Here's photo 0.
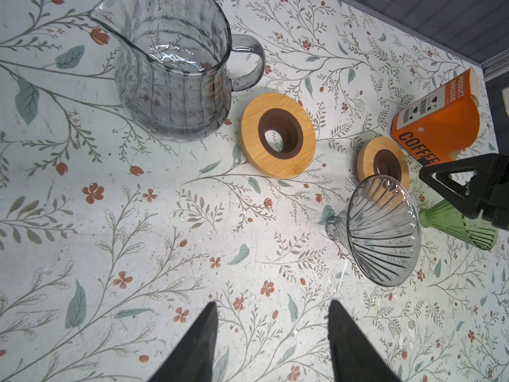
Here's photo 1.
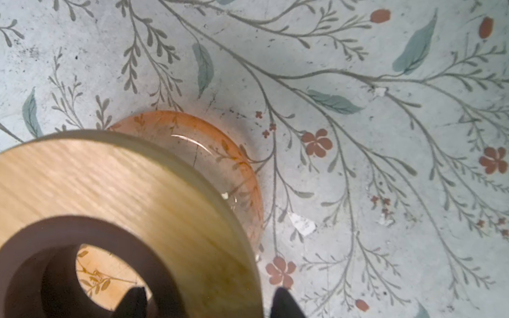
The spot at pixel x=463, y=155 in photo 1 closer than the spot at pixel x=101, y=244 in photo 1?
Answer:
No.
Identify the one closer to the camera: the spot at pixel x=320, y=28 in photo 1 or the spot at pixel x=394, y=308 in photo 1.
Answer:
The spot at pixel x=320, y=28 in photo 1.
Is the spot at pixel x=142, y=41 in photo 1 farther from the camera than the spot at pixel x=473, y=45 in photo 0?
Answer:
No.
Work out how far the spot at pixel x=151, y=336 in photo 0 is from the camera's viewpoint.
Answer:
About 0.208 m.
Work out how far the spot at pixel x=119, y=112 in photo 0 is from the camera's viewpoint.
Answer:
About 0.229 m.
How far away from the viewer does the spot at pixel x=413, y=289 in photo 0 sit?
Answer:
About 0.328 m.
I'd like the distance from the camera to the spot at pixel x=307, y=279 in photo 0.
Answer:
About 0.269 m.
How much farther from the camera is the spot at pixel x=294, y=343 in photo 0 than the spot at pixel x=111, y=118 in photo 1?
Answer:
0.077 m.
